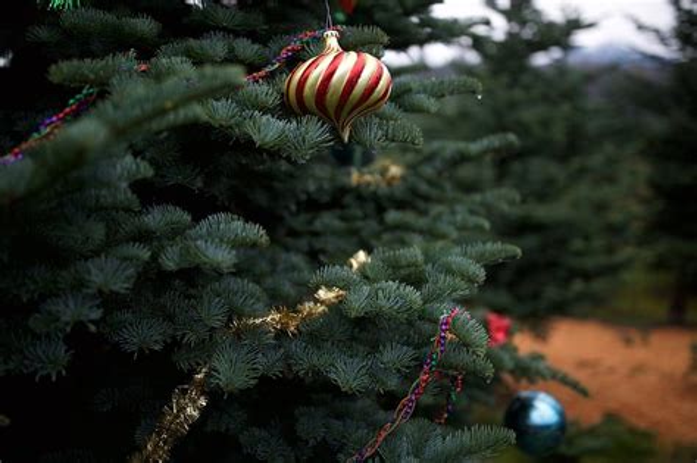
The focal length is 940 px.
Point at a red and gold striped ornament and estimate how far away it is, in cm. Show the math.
Location: (338, 85)
Edge pixels: (286, 88), (391, 83)
Apparent size = √((391 − 286)² + (88 − 83)²) = 105 px
Real size ≈ 8.1 cm
Depth = focal length × real size ÷ apparent size = 940 × 8.1 ÷ 105 = 72.5 cm
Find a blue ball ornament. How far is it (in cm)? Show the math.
Location: (535, 422)
Edge pixels: (522, 393), (550, 451)
Apparent size = √((550 − 522)² + (451 − 393)²) = 64 px
Real size ≈ 6.9 cm
Depth = focal length × real size ÷ apparent size = 940 × 6.9 ÷ 64 = 101.3 cm
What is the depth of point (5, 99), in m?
0.838
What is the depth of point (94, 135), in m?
0.587
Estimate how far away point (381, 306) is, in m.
0.705
